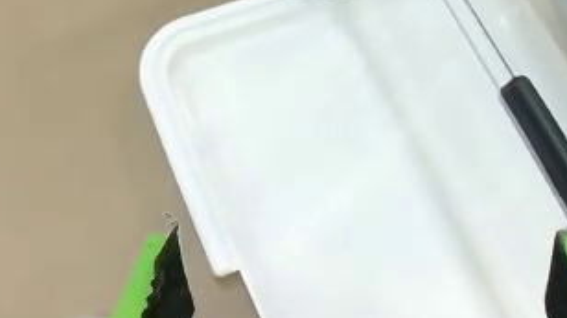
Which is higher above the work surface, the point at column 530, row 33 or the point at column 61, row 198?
The point at column 530, row 33.
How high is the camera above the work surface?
17.3 inches.
